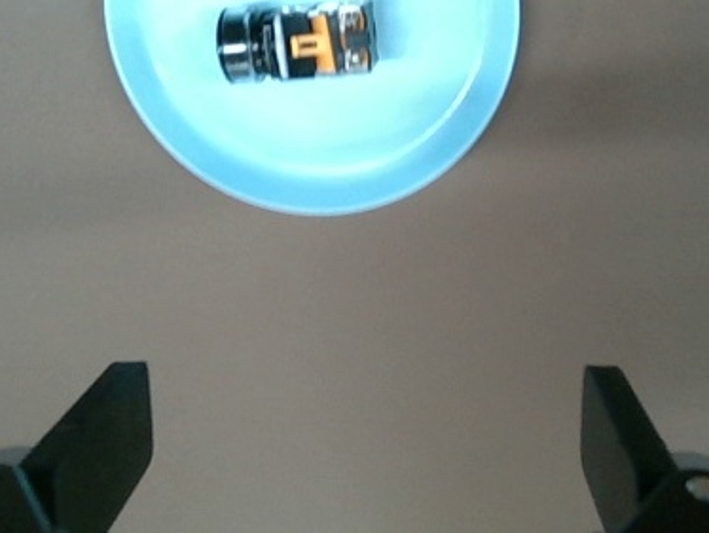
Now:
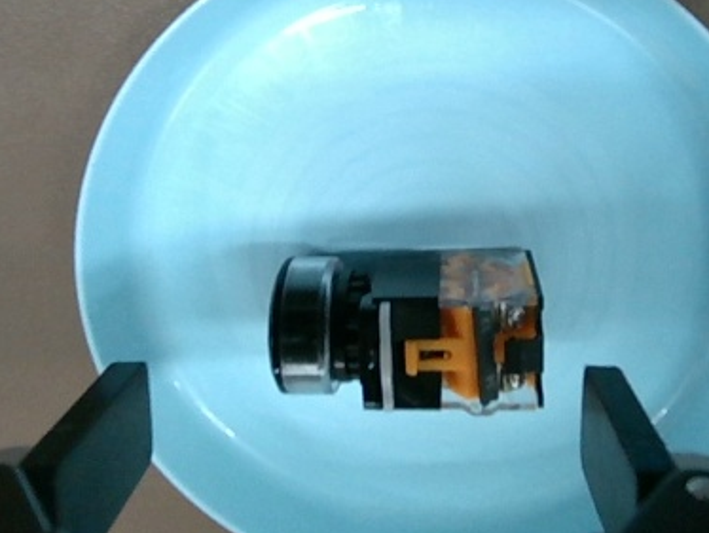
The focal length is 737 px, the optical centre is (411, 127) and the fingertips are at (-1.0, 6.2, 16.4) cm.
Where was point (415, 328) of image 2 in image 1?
[295, 29]
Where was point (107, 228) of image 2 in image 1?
[122, 4]
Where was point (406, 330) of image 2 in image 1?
[290, 30]
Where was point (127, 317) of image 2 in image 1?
[140, 58]
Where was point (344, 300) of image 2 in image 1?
[257, 26]
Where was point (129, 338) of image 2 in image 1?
[143, 72]
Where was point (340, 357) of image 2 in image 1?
[258, 57]
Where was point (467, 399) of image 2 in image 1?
[328, 69]
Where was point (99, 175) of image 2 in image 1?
out of view
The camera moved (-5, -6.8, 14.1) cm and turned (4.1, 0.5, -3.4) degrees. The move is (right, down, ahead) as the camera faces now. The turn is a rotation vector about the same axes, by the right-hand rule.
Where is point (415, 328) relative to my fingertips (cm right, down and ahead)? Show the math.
Match in image 1: (295, 29)
Lens distortion: small
With the camera's turn undone = (295, 29) rotated by (-4.1, -0.5, 3.4) degrees = (294, 75)
Parallax in y = 75 − 328 = -253 px
Pixels from centre = 75 − 127 = -52 px
Depth = (focal length × move down − pixels from centre × move ahead) / parallax = (737 × (-6.8) − (-52) × 14.1) / (-253) = (-5011.6 − (-733.2)) / (-253) = -4278.4 / (-253) = 16.9 cm
Right of the camera = (x − centre x) × depth / focal length = (415 − 411) × 16.9 / 737 = 0.1 cm
Down from the camera = (y − centre y) × depth / focal length = (328 − 127) × 16.9 / 737 = 4.6 cm
From the fingertips = (right, down, depth) − fingertips = (0.1, 4.6, 16.9) − (-1.0, 6.2, 16.4) = (1.1, -1.6, 0.5) cm
Between the fingers? maybe
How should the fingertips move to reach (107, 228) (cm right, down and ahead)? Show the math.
Match in image 1: (122, 4)
Lens distortion: small
With the camera's turn undone = (122, 4) rotated by (-4.1, -0.5, 3.4) degrees = (124, 40)
Parallax in y = 40 − 228 = -188 px
Pixels from centre = 40 − 127 = -87 px
Depth = (focal length × move down − pixels from centre × move ahead) / parallax = (737 × (-6.8) − (-87) × 14.1) / (-188) = (-5011.6 − (-1226.7)) / (-188) = -3784.9 / (-188) = 20.1 cm
Right of the camera = (x − centre x) × depth / focal length = (107 − 411) × 20.1 / 737 = -8.3 cm
Down from the camera = (y − centre y) × depth / focal length = (228 − 127) × 20.1 / 737 = 2.8 cm
From the fingertips = (right, down, depth) − fingertips = (-8.3, 2.8, 20.1) − (-1.0, 6.2, 16.4) = (-7.3, -3.4, 3.7) cm
Between the fingers? no
